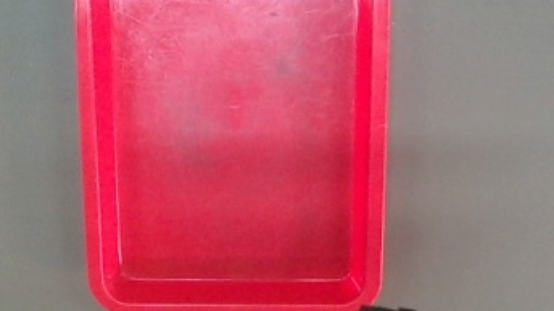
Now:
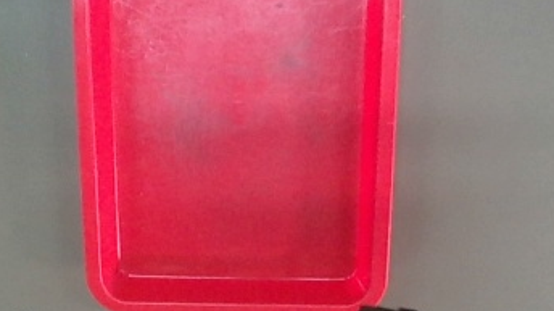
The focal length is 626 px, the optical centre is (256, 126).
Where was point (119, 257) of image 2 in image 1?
[120, 259]
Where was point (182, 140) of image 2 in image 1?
[181, 145]
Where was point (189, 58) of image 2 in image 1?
[187, 66]
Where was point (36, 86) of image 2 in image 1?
[39, 94]
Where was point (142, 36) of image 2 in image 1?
[142, 44]
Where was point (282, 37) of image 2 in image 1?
[276, 45]
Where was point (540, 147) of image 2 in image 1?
[527, 148]
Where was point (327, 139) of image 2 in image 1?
[321, 142]
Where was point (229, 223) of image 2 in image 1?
[227, 225]
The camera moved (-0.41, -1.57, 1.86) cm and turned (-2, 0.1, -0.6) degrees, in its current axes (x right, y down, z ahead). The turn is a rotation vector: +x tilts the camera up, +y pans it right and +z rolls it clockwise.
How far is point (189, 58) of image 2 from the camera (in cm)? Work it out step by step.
Same point in image 1: (187, 66)
Lens distortion: small
Corrected for the turn = (187, 66) rotated by (2, -0.1, 0.6) degrees = (186, 43)
Parallax in y = 43 - 58 = -15 px
Pixels from centre = 43 - 126 = -83 px
Depth = (focal length * move down - pixels from centre * move ahead) / parallax = (626 * (-1.57) - (-83) * 1.86) / (-15) = (-982.82 - (-154.38)) / (-15) = -828.44 / (-15) = 55.2 cm
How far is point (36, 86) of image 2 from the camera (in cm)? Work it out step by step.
Same point in image 1: (39, 94)
Lens distortion: small
Corrected for the turn = (39, 94) rotated by (2, -0.1, 0.6) degrees = (38, 70)
Parallax in y = 70 - 86 = -16 px
Pixels from centre = 70 - 126 = -56 px
Depth = (focal length * move down - pixels from centre * move ahead) / parallax = (626 * (-1.57) - (-56) * 1.86) / (-16) = (-982.82 - (-104.16)) / (-16) = -878.66 / (-16) = 54.9 cm
